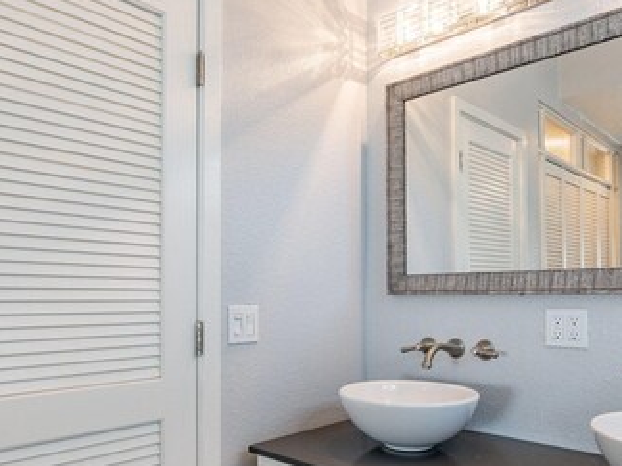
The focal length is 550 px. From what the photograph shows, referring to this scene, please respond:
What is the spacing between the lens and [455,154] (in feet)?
6.10

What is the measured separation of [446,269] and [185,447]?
3.25 feet

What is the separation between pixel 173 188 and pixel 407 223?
845 millimetres

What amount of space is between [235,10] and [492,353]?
4.21 ft

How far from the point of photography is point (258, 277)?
167cm

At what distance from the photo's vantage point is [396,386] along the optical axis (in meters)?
1.71

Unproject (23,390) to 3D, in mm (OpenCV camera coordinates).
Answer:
(-634, 349, 1167)

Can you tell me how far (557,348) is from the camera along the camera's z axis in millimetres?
1521

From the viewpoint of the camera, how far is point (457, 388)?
161cm

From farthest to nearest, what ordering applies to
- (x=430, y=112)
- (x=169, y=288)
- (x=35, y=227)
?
(x=430, y=112)
(x=169, y=288)
(x=35, y=227)

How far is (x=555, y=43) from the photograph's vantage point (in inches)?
64.1

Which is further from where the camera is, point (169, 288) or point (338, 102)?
point (338, 102)

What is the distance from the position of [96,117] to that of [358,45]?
1117 millimetres

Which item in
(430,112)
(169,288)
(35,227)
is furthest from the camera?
(430,112)

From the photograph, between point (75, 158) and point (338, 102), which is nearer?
point (75, 158)

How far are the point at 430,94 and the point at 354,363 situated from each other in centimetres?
97

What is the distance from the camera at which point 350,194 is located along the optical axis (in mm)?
2033

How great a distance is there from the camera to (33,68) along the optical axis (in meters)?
1.27

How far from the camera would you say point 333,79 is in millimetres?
2010

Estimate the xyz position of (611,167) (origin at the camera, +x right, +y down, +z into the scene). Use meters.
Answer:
(0.81, -0.17, 1.52)

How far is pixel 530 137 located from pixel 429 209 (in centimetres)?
39

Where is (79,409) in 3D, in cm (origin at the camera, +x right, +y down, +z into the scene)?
(-55, 42, 124)

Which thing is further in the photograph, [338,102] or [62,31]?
[338,102]
